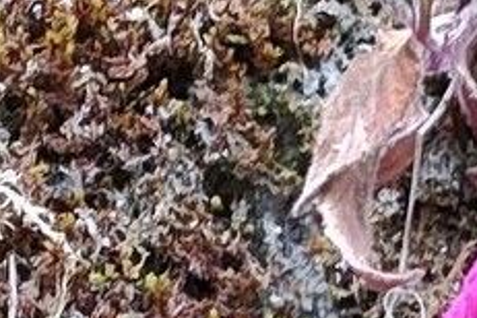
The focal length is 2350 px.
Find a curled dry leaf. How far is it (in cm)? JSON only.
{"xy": [366, 147], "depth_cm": 26.7}
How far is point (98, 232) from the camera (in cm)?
27.4
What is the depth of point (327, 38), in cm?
28.7
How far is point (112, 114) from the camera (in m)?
0.28
